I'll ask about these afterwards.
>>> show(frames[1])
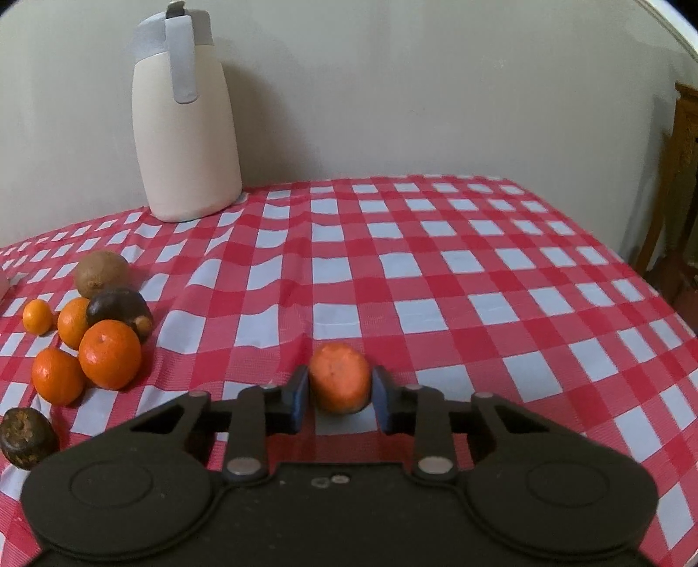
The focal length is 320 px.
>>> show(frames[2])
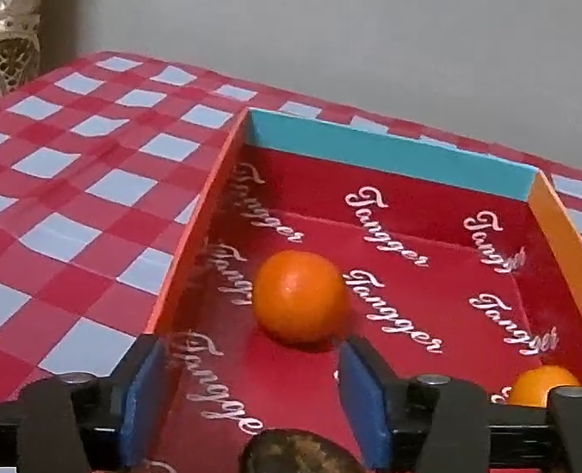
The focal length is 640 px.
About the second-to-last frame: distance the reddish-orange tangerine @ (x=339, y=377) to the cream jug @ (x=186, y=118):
31.2cm
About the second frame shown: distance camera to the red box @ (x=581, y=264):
26.2cm
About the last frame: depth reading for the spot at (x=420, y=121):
55.9cm
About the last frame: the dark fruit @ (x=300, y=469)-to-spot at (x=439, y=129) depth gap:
33.4cm
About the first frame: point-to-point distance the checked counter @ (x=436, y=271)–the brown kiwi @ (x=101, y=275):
26.5cm
